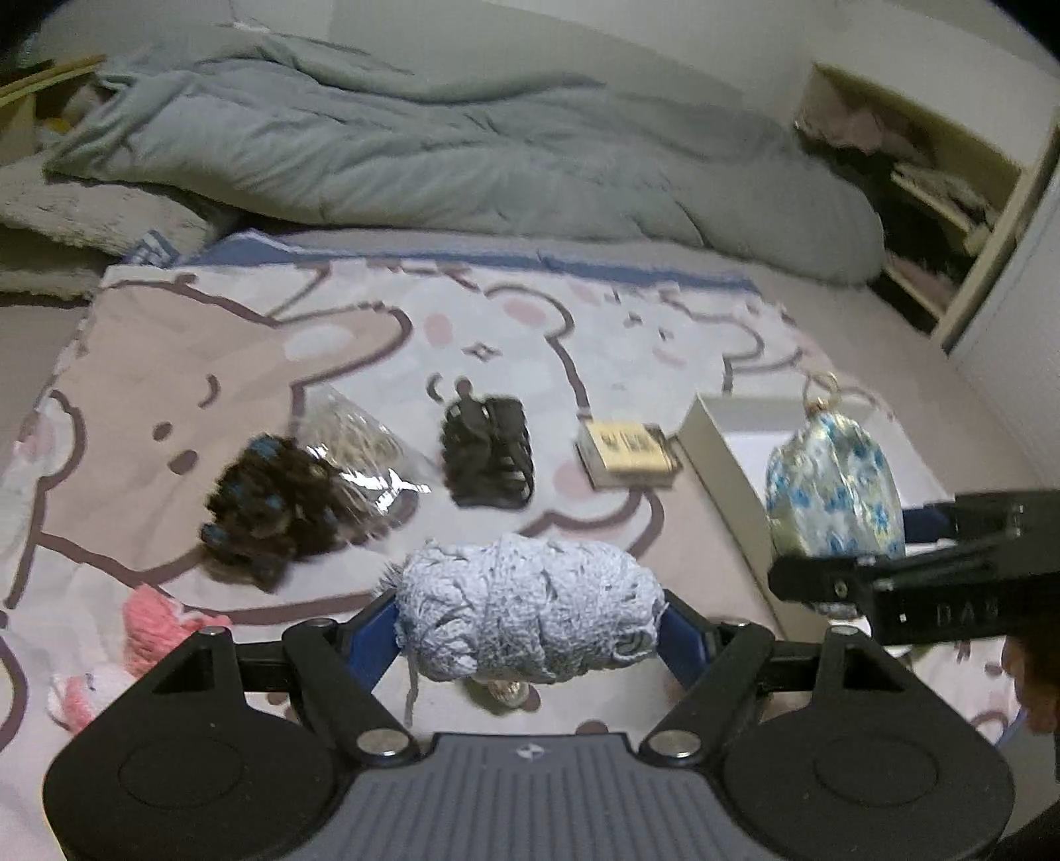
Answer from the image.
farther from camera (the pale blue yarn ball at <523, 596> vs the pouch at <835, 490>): pouch
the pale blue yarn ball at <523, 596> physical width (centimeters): 3.9
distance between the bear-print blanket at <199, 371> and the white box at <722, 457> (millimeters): 457
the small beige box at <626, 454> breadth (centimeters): 8.1
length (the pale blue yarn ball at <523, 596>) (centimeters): 7.1
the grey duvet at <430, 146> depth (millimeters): 628
